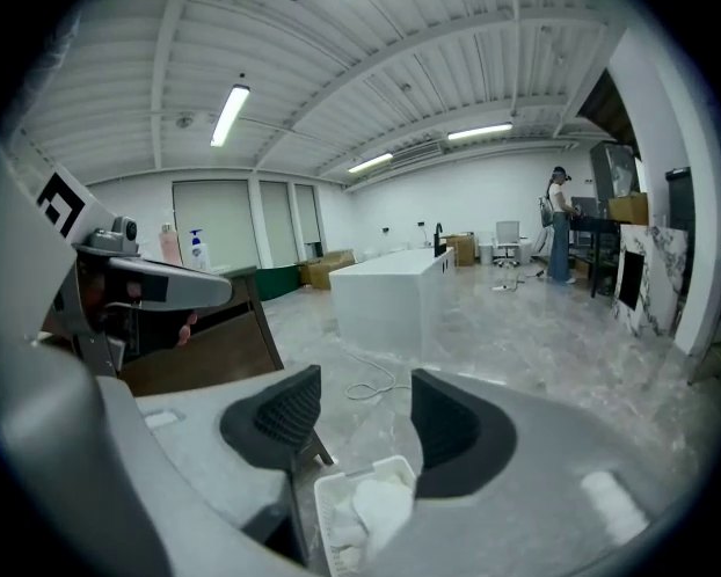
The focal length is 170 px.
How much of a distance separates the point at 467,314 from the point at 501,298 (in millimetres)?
605

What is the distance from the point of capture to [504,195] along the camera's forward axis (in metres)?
3.021

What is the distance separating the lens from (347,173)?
4.564m

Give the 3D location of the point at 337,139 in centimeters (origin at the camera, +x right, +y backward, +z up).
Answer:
(-46.2, -283.9, 295.8)

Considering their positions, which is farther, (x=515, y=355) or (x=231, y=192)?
(x=231, y=192)

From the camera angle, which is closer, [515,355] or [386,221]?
[515,355]

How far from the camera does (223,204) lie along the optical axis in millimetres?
2806

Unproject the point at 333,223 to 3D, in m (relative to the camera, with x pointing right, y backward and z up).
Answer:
(-0.818, -5.026, 1.957)

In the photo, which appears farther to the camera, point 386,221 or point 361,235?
point 361,235

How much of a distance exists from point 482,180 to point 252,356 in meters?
5.001

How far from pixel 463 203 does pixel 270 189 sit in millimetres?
4672

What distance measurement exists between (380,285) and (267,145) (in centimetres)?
351.0

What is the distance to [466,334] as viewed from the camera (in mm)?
1219

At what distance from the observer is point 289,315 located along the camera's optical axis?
7.213 feet

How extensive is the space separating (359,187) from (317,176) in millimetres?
1384

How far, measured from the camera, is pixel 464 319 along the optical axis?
4.721 ft

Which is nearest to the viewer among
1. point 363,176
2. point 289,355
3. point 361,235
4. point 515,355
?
point 515,355

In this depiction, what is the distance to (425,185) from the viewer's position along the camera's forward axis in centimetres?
406.9

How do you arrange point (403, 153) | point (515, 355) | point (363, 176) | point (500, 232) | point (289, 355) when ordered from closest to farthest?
point (515, 355) < point (289, 355) < point (500, 232) < point (403, 153) < point (363, 176)

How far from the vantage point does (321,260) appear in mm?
3626

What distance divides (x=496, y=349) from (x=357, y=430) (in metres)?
0.991

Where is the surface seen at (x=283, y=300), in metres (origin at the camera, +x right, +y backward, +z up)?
(-1.368, -2.983, -0.222)

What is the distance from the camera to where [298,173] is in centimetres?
371.1
